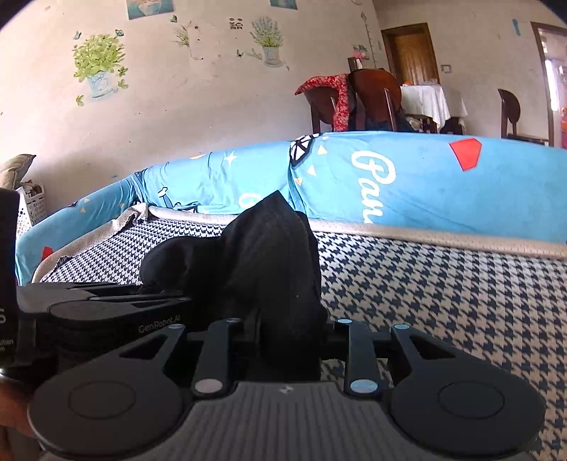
[request] Please tell me the depth of the spot at (450, 373) as seen from the camera. Report lengths in centimetres.
[reply] 5.4 centimeters
[request] In terms of depth, which comes first from the camera: the spot at (135, 250) or the spot at (186, 110)?
[reply] The spot at (135, 250)
[request] How far back from the lens is the spot at (179, 190)? Report lengths in centimetres.
[reply] 77.3 centimeters
